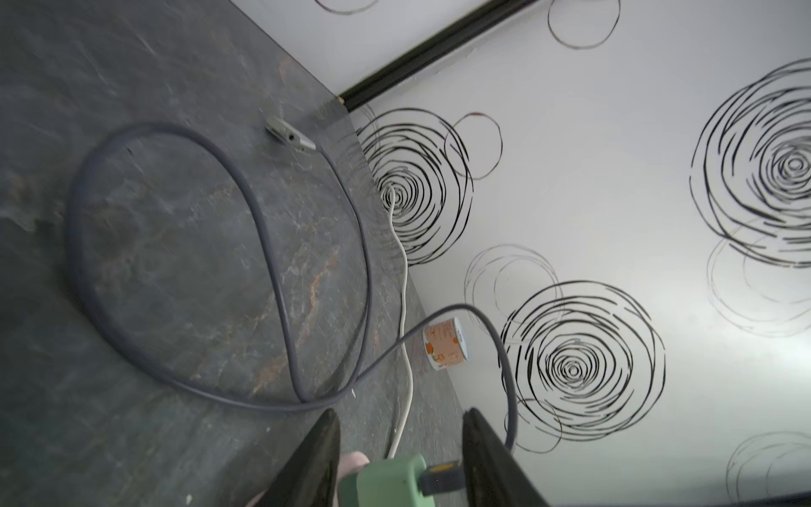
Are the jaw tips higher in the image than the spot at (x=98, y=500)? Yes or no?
yes
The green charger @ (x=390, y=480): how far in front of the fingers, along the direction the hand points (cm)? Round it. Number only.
2
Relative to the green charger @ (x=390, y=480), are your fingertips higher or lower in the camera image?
higher
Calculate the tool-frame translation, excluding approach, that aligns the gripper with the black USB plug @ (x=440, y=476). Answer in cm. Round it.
2 right, 7 down
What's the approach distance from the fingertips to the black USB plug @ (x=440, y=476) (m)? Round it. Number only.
0.02
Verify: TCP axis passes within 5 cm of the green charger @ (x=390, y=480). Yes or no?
no
